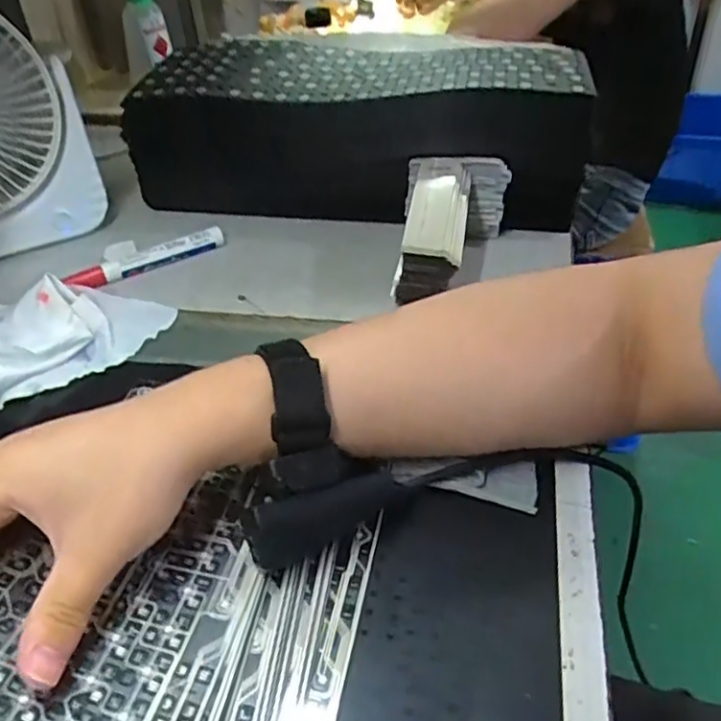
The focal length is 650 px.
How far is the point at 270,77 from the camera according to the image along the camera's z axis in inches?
21.66

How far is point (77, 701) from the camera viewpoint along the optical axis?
0.251 metres

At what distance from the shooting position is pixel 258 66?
1.856 ft

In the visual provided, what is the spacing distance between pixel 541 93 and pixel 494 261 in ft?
0.442

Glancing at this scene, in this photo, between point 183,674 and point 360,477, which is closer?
point 183,674

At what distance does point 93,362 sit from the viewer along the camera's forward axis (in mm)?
439

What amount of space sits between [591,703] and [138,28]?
904 mm

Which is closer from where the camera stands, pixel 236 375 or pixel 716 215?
pixel 236 375

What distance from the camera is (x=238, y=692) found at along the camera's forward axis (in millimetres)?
260

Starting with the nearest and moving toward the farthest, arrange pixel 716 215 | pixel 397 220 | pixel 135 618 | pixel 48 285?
pixel 135 618
pixel 48 285
pixel 397 220
pixel 716 215

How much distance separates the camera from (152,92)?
1.773ft

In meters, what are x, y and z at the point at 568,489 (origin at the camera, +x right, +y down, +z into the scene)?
(0.108, 0.067, 0.337)

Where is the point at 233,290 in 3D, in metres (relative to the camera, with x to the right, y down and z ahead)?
(-0.099, -0.054, 0.505)

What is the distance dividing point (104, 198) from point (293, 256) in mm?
179

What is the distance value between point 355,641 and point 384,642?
0.013m

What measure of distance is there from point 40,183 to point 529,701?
0.516 meters

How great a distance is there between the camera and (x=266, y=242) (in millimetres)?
560

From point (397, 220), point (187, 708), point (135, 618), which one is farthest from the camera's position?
point (397, 220)

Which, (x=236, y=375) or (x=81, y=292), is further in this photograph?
(x=81, y=292)

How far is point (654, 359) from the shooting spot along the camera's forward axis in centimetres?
30.7

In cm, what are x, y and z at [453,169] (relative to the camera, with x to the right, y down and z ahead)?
(7.0, -14.4, 49.0)

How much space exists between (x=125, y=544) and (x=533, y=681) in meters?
0.177

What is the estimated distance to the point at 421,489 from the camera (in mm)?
333
